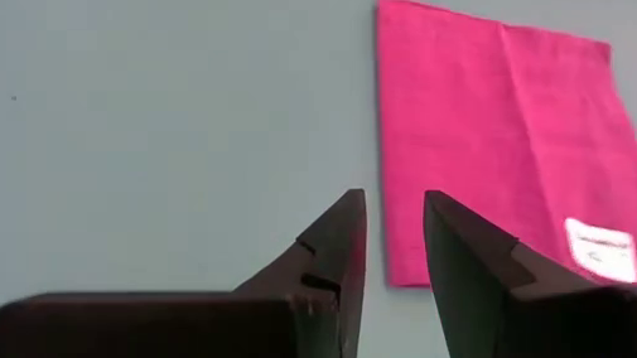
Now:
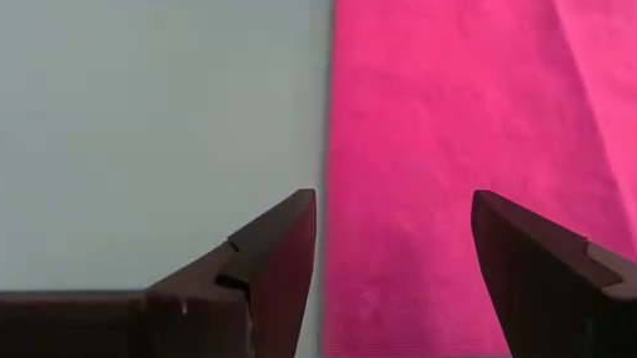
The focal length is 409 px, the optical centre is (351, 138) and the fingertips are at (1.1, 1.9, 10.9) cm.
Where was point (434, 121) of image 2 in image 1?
[445, 162]
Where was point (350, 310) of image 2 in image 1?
[401, 262]
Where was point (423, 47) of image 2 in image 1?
[436, 113]
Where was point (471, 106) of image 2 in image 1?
[467, 151]
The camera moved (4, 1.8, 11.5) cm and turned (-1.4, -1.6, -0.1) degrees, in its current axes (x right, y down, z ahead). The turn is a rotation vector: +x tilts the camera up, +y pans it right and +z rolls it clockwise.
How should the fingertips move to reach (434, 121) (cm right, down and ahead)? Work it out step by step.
In image 1: (445, 162)
Lens distortion: small
Corrected for the turn = (445, 162) rotated by (1.4, 1.6, 0.1) degrees = (457, 152)
Parallax in y = 152 − 121 = 31 px
Pixels from centre = 152 − 138 = 14 px
Depth = (focal length × move down − pixels from centre × move ahead) ÷ parallax = (409 × 1.8 − 14 × 11.5) ÷ 31 = (736.2 − 161) ÷ 31 = 575.2 ÷ 31 = 18.6 cm
Right of the camera = (x − centre x) × depth ÷ focal length = (434 − 351) × 18.6 ÷ 409 = 3.8 cm
Down from the camera = (y − centre y) × depth ÷ focal length = (121 − 138) × 18.6 ÷ 409 = -0.8 cm
From the fingertips = (right, down, depth) − fingertips = (3.8, -0.8, 18.6) − (1.1, 1.9, 10.9) = (2.7, -2.7, 7.7) cm
Between the fingers? no
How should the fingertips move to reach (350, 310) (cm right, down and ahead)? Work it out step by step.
In image 1: (401, 262)
Lens distortion: small
Corrected for the turn = (401, 262) rotated by (1.4, 1.6, 0.1) degrees = (412, 252)
Parallax in x = 412 − 350 = 62 px
Pixels from centre = 412 − 351 = 61 px
Depth = (focal length × move right − pixels from centre × move ahead) ÷ parallax = (409 × 4 − 61 × 11.5) ÷ 62 = (1636 − 701.5) ÷ 62 = 934.5 ÷ 62 = 15.1 cm
Right of the camera = (x − centre x) × depth ÷ focal length = (350 − 351) × 15.1 ÷ 409 = 0.0 cm
Down from the camera = (y − centre y) × depth ÷ focal length = (310 − 138) × 15.1 ÷ 409 = 6.4 cm
From the fingertips = (right, down, depth) − fingertips = (0.0, 6.4, 15.1) − (1.1, 1.9, 10.9) = (-1.1, 4.5, 4.2) cm
Between the fingers? no
